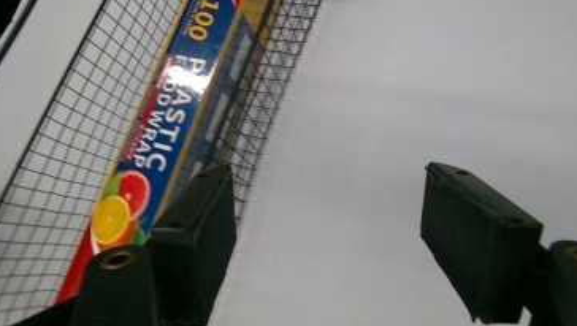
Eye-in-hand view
Of the two, the basket at (61, 181) and the spot at (462, 113), which is closest to the camera?
a. the spot at (462, 113) b. the basket at (61, 181)
-> a
The spot at (13, 301) — depth?
a. 30.2 cm b. 15.4 cm
-> a
the depth at the spot at (263, 168)?
a. 27.4 cm b. 50.8 cm
-> a
Tell me if the spot at (309, 219) is beyond 55 cm from the camera.
a. No b. Yes
-> a
Depth-wise, which is further back, the spot at (508, 32) or the spot at (97, 106)?
a. the spot at (508, 32) b. the spot at (97, 106)
-> b
Looking at this photo, what's the depth of the spot at (13, 73)?
a. 40.5 cm b. 23.2 cm c. 123.5 cm d. 70.7 cm
-> a
how far the spot at (263, 168) from the basket at (61, 181)
a. 20.4 cm b. 30.2 cm c. 65.9 cm d. 44.6 cm
-> a
Estimate, in the real 3D scene, the distance from the spot at (309, 219) to the spot at (462, 113).
a. 13.3 cm b. 7.1 cm
-> a
